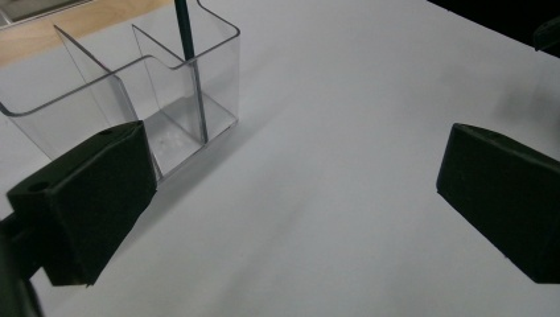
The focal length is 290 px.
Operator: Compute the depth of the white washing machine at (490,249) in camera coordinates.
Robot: not visible
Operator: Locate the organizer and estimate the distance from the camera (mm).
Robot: (132,99), 147 millimetres
